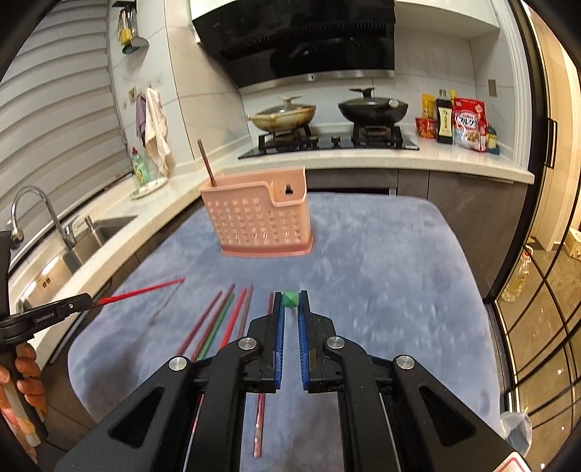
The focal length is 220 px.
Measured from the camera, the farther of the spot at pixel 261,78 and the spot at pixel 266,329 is the spot at pixel 261,78.
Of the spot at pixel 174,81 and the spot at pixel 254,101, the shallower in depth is the spot at pixel 174,81.
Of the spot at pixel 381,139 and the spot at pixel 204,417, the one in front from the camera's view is the spot at pixel 204,417.
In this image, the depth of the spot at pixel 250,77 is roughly thirty-nine inches.
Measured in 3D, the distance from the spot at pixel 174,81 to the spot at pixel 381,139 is thirty-six inches.
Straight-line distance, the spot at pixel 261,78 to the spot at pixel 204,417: fifty-four inches.
